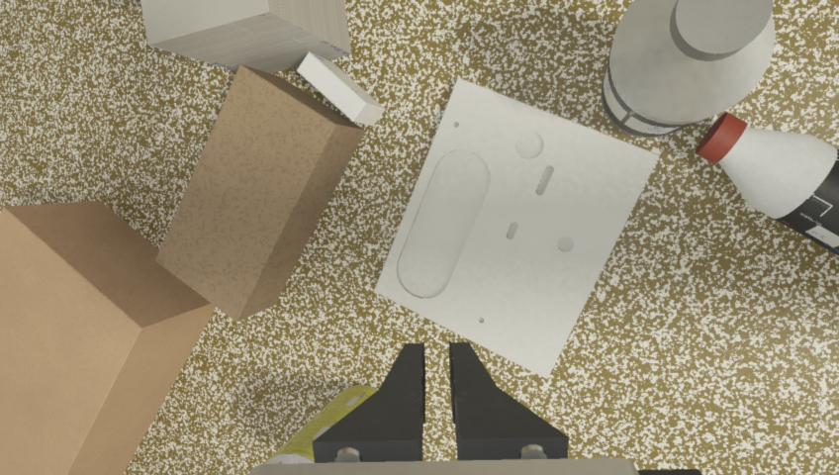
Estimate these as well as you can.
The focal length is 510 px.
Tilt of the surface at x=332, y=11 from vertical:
0 degrees
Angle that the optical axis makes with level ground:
71 degrees
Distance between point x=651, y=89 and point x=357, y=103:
21 centimetres
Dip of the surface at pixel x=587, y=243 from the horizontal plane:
0 degrees
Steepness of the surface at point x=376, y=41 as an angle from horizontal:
0 degrees
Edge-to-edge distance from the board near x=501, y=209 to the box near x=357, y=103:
5 centimetres
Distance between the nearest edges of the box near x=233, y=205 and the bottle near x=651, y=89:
18 centimetres
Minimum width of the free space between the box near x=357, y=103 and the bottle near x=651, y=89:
16 centimetres
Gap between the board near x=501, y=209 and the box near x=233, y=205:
6 centimetres
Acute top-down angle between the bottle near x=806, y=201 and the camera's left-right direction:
31 degrees
